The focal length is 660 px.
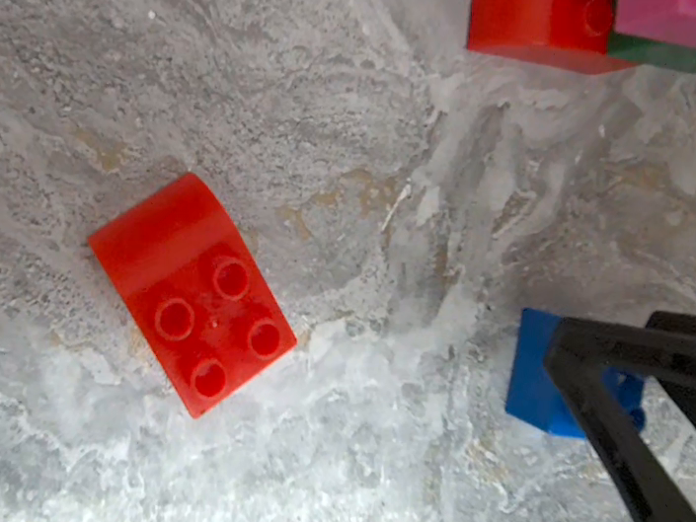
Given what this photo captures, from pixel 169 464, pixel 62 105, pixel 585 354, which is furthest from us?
pixel 585 354

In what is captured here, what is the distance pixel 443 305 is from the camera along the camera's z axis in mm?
204

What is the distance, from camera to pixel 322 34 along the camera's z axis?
0.588 ft

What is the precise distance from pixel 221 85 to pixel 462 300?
0.093 m

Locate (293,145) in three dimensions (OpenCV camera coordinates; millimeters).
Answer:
(-16, -29, 179)

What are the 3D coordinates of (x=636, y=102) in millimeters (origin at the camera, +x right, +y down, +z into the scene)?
(88, -48, 227)

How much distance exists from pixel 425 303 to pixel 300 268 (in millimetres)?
40

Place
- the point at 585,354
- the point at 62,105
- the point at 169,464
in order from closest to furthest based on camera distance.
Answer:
the point at 62,105
the point at 169,464
the point at 585,354

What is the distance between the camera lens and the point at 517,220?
0.212 metres

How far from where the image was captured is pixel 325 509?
0.634ft

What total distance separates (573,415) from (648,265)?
0.067 m

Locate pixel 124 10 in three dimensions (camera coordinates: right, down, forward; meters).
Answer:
(-0.056, -0.059, 0.156)

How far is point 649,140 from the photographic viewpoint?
23.1 cm

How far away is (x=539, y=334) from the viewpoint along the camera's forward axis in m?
0.210

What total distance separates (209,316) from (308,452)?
55mm

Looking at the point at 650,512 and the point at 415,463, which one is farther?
the point at 415,463

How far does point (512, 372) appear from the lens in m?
0.216

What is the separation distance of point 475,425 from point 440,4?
0.117 m

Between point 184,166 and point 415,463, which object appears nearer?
point 184,166

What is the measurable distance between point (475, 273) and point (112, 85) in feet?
0.382

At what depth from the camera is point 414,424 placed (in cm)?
20.3

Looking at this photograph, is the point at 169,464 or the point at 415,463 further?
the point at 415,463

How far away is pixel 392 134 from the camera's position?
191 mm
